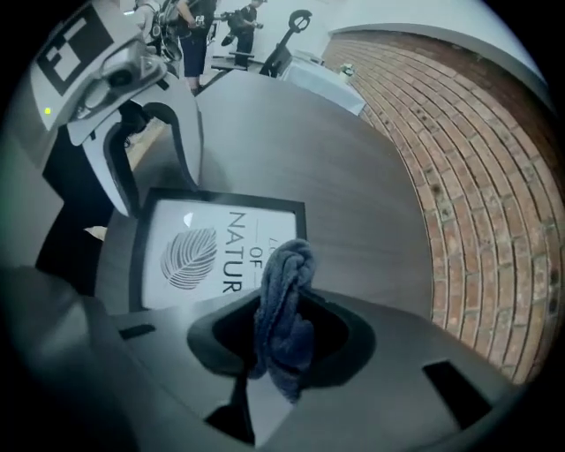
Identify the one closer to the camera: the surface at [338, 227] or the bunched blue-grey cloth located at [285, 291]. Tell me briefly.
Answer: The bunched blue-grey cloth located at [285, 291] is nearer.
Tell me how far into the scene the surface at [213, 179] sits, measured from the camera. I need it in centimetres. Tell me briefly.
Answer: About 16.5 centimetres from the camera.
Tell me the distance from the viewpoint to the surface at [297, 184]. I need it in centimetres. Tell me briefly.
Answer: The surface at [297, 184] sits about 20.7 centimetres away.
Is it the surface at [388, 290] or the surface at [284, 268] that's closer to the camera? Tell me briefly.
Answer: Should be the surface at [284, 268].
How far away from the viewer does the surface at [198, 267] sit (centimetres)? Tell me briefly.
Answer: 12.4 centimetres.
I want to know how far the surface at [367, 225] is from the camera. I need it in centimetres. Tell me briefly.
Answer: The depth is 23.1 centimetres.
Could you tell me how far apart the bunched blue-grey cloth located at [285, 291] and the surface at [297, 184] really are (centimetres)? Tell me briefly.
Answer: Somewhere around 16.3 centimetres.
